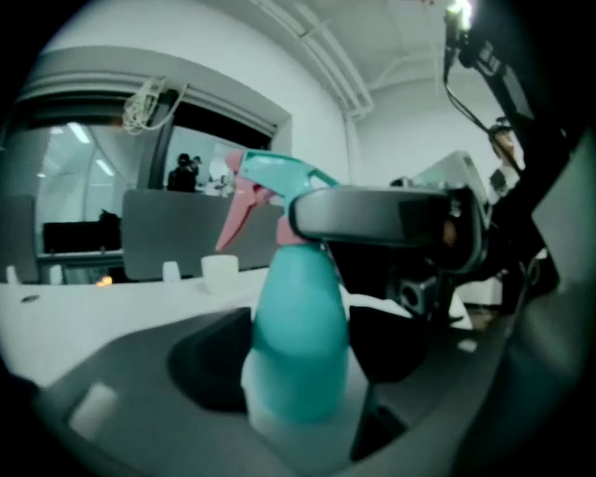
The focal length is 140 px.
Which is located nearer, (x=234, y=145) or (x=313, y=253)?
(x=313, y=253)

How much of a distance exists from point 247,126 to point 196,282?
41.02 inches

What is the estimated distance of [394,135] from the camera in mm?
1449

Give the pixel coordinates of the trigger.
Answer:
(237, 210)

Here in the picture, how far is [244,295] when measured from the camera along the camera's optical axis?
0.936ft

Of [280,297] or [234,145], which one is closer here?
[280,297]

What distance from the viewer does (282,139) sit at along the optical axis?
0.896 m

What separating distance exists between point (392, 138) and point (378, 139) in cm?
19.9

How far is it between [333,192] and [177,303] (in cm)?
33.5

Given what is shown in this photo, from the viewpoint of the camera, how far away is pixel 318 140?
3.622ft

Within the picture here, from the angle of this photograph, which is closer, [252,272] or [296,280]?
[296,280]

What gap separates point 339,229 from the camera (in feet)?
0.269

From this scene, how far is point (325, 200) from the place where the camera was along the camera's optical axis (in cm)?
8.3

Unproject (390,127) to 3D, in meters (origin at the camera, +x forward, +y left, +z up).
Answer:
(1.461, -1.292, 1.600)

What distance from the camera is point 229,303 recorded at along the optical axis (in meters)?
0.246

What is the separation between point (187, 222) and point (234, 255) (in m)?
0.174

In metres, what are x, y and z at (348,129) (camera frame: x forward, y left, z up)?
(1.594, -0.681, 1.524)

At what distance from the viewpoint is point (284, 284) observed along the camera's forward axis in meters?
0.095
